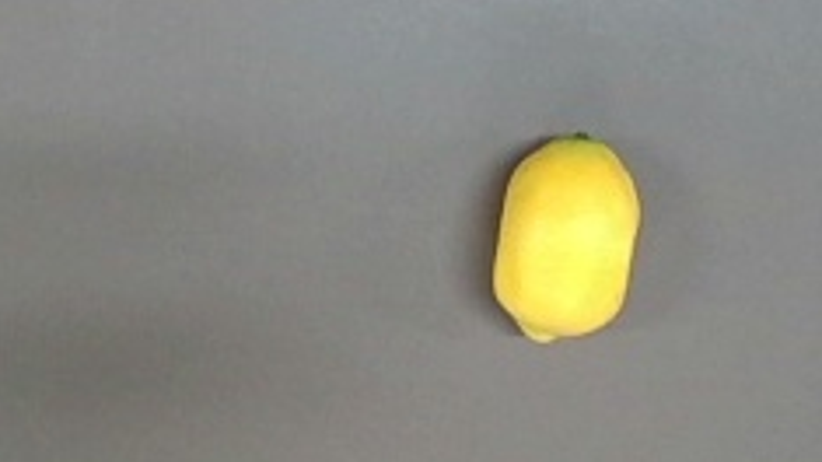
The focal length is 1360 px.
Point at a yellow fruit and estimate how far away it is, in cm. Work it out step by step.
Position in the image: (571, 197)
Edge pixels: (551, 336), (584, 139)
Size in the image = √((584 - 551)² + (336 - 139)²) = 200 px
Physical size ≈ 8.5 cm
Depth = focal length × physical size / size in the image = 1360 × 8.5 / 200 = 57.8 cm
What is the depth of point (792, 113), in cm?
61.6
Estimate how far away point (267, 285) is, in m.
0.623
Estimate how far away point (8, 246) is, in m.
0.619
